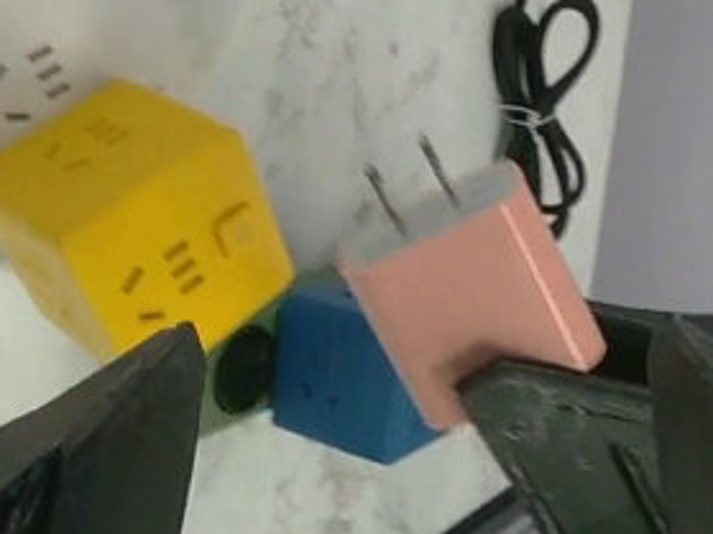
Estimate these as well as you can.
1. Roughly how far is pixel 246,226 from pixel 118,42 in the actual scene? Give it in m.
distance from pixel 246,226 to pixel 118,42 is roughly 0.073 metres
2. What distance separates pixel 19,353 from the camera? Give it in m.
The estimated depth of pixel 19,353 from the camera is 0.355 metres.
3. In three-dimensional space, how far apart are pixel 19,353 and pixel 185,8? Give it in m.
Measured in 3D, the distance from pixel 19,353 to pixel 185,8 is 0.132 metres.
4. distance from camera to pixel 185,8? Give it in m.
The photo places pixel 185,8 at a depth of 0.323 metres.
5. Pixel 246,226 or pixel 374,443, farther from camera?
Between pixel 246,226 and pixel 374,443, the greater distance from the camera belongs to pixel 374,443.
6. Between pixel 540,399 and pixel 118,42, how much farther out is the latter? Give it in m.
The depth offset of pixel 118,42 relative to pixel 540,399 is 0.111 metres.
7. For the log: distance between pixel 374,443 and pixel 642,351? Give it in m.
The actual distance between pixel 374,443 and pixel 642,351 is close to 0.192 metres.
